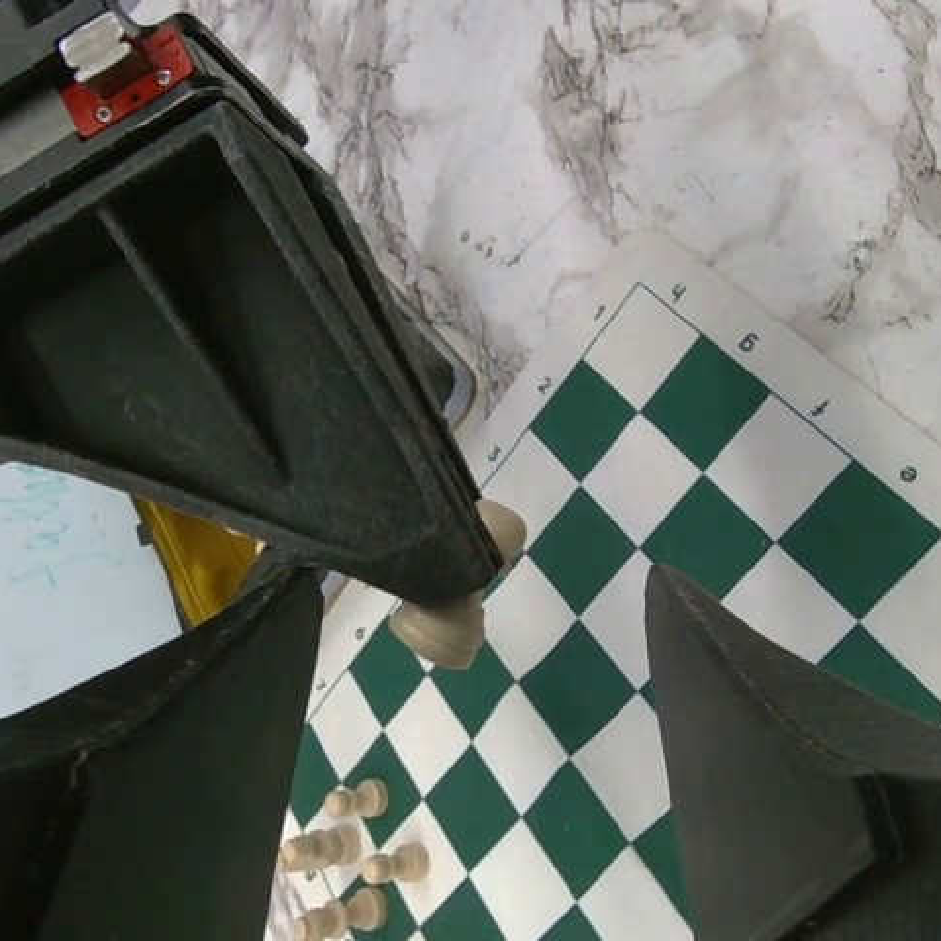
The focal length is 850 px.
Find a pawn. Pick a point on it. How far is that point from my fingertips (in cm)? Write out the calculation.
Where the fingertips would meet: at (479, 588), depth ≈ 14.9 cm
Pawn: at (400, 867), depth ≈ 34.9 cm
Forward = object depth - fingertip depth = 34.9 - 14.9 = 20.0 cm
Right of the fingertips ≈ -4.2 cm
Down from the fingertips ≈ 14.1 cm
Distance = √(forward² + right² + down²) = √(20.0² + (-4.2)² + 14.1²) = 24.8 cm
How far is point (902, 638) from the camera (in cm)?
25.6
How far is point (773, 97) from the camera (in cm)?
31.3
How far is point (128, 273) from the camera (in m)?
0.137
